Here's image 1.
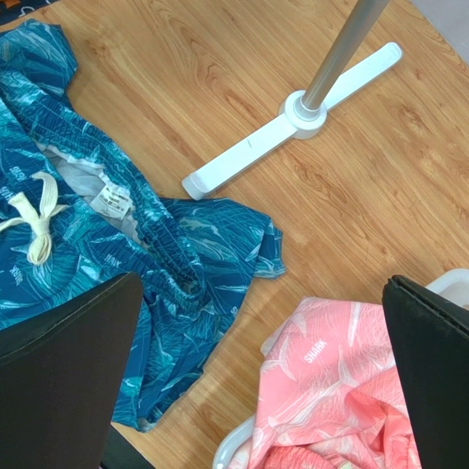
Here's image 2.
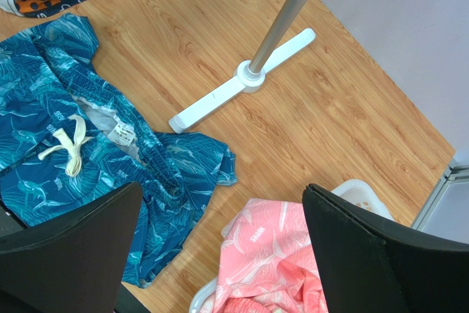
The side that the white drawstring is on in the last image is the left.
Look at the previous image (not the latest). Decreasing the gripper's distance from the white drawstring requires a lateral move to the left.
